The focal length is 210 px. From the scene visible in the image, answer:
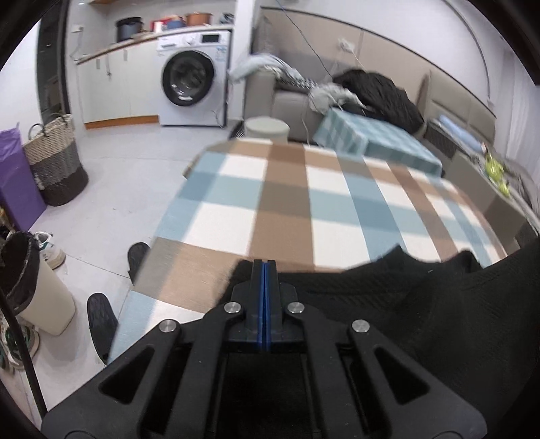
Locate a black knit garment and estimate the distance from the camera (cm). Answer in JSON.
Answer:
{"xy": [421, 297], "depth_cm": 15.3}

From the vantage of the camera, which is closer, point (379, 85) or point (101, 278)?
point (101, 278)

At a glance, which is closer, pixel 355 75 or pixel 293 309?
pixel 293 309

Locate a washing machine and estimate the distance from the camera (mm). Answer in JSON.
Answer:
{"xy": [191, 78], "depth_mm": 1513}

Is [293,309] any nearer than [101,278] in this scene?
Yes

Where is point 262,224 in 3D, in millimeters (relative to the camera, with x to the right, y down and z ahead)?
(-3, 16, 244)

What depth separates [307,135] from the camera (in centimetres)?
156.0

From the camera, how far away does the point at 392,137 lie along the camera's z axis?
1055mm

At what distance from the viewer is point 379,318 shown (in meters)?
0.154

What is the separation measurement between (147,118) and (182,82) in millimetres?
609

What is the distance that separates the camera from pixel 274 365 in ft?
0.413

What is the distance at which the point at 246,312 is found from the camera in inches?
3.13

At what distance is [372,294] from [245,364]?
0.436ft

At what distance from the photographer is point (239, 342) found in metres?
0.065

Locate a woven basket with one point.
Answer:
(53,162)

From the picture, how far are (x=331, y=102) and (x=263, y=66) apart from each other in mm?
566

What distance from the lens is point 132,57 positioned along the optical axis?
4.461ft

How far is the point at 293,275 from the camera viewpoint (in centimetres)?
19.0

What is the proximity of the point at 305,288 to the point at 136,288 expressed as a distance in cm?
16.1

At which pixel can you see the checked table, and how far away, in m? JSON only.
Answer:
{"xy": [304, 203], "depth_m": 0.283}

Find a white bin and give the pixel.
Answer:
(37, 287)

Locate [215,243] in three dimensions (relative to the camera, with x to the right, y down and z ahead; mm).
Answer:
(-52, 35, 215)
